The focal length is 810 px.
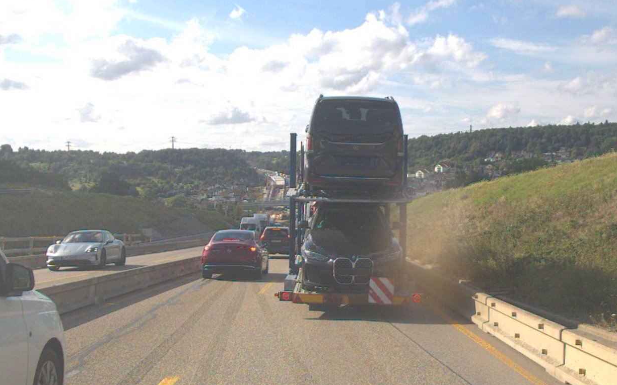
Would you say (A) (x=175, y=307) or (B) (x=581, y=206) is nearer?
(A) (x=175, y=307)

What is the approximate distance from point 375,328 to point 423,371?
389 cm

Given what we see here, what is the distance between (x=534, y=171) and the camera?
6596 cm

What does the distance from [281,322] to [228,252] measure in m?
10.6

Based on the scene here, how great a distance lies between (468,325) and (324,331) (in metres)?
2.45

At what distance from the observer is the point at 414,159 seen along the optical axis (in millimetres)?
14522

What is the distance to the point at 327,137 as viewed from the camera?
1452cm

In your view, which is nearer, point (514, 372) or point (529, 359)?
point (514, 372)

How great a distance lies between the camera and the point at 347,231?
14.7m

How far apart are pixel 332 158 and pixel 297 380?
22.1 ft

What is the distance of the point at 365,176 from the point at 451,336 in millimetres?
3776

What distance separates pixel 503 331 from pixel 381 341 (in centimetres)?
173

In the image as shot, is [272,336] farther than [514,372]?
Yes

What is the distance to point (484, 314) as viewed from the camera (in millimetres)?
13090

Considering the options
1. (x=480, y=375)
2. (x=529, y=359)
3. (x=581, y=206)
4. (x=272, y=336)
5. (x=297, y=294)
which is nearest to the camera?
(x=480, y=375)

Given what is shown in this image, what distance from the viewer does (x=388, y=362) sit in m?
9.47

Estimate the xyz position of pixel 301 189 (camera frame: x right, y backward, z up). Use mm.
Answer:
(-127, -16091, 43)

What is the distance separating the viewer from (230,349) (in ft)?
34.1

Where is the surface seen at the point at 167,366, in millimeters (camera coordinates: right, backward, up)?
(-1542, -8914, -1817)

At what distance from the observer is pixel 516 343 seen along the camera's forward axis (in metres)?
10.4

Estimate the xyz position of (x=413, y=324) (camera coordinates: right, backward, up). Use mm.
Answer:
(1752, -13446, -2104)

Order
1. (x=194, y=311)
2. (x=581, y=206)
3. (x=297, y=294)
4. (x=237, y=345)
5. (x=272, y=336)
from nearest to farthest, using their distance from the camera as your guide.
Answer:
(x=237, y=345)
(x=272, y=336)
(x=297, y=294)
(x=194, y=311)
(x=581, y=206)

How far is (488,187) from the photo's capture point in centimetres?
7604
